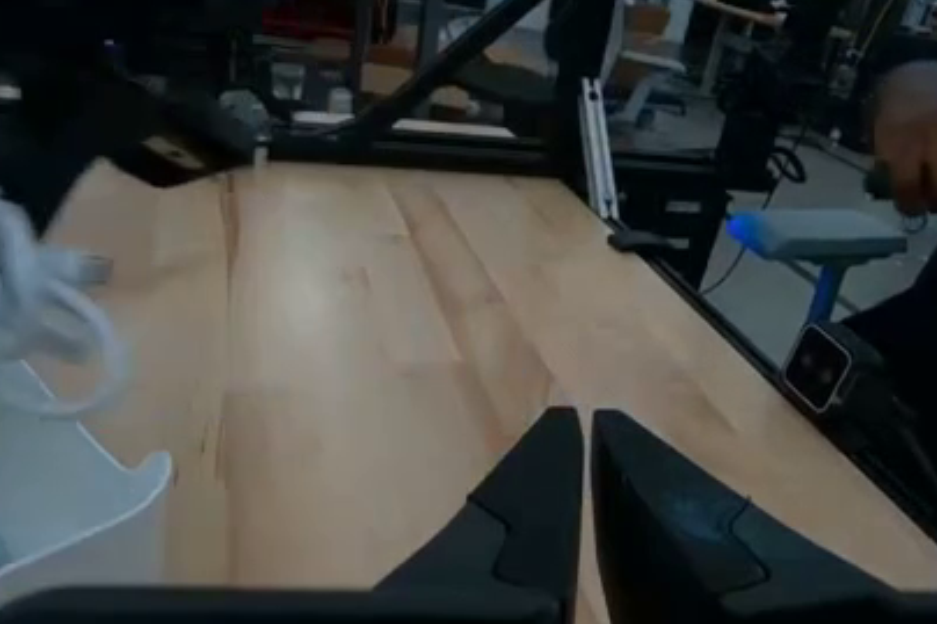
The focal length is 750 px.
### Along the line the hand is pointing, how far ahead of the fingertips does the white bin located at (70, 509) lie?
About 11.5 cm, forward only.

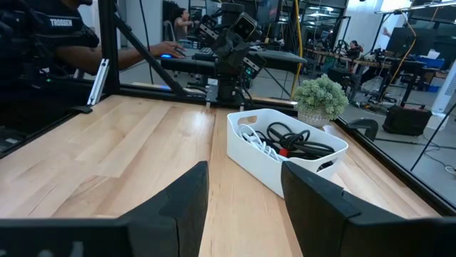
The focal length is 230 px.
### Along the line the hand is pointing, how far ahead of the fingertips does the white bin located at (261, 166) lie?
About 23.9 cm, forward only.

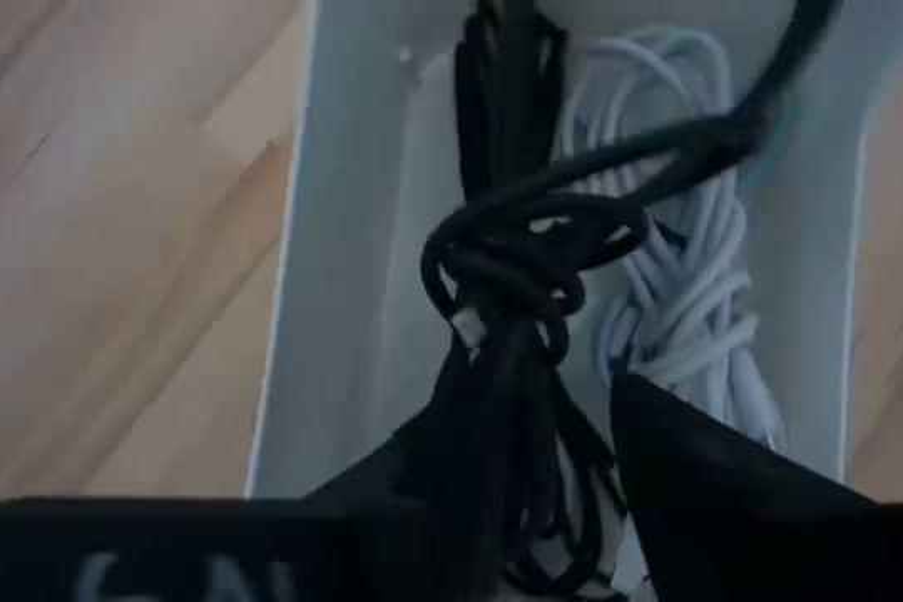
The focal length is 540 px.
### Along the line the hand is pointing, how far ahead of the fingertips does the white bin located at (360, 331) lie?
About 6.3 cm, forward only.

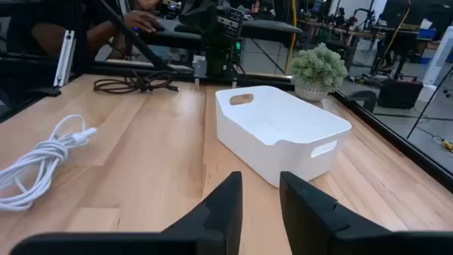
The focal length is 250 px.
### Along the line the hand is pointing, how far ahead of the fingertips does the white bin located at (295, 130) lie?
About 33.3 cm, forward only.

